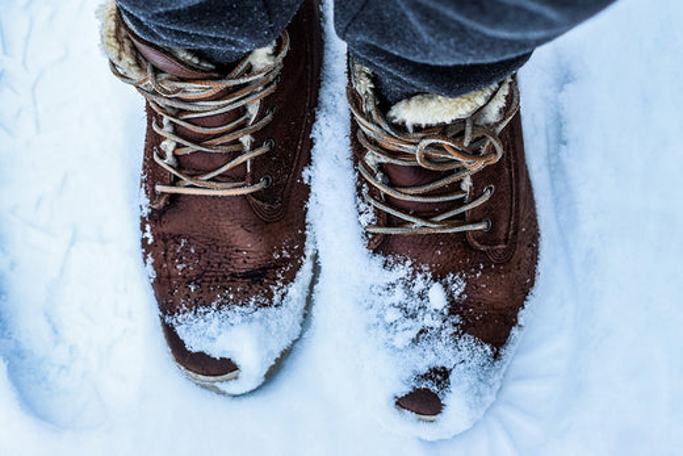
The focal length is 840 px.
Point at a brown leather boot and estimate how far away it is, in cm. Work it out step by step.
Pixel: (445, 238)
Endpoints: (435, 96), (461, 430)
Apparent span = √((461 − 435)² + (430 − 96)²) = 335 px
Actual span ≈ 20.8 cm
Depth = focal length × actual span / apparent span = 840 × 20.8 / 335 = 52.2 cm
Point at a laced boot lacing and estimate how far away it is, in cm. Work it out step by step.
Pixel: (206, 105)
Endpoints: (155, 187), (288, 49)
Apparent span = √((288 − 155)² + (187 − 49)²) = 192 px
Actual span ≈ 11.2 cm
Depth = focal length × actual span / apparent span = 840 × 11.2 / 192 = 49.0 cm
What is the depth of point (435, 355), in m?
0.527
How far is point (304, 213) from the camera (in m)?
0.564
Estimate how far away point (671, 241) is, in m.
0.571
